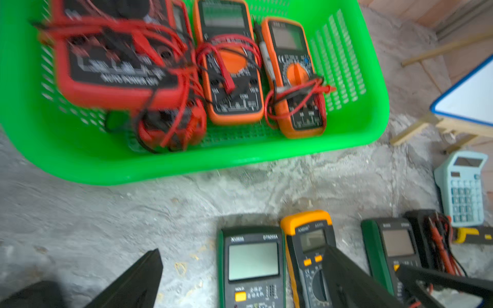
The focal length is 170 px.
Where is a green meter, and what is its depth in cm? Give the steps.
Location: (250, 247)
Edge pixels: (217, 267), (284, 266)
Apparent span = √((284 - 217)² + (267 - 266)²) = 67 px
Real span ≈ 8.2 cm
Distance from the camera = focal length × real span / apparent span = 170 × 8.2 / 67 = 20.8 cm
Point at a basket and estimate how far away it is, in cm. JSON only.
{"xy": [55, 132], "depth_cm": 12.4}
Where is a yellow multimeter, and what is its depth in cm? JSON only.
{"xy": [307, 227], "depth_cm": 23.0}
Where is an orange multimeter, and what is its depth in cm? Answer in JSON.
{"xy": [221, 17], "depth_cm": 22.2}
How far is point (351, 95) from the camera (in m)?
0.25
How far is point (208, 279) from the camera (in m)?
0.21
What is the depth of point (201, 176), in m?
0.23
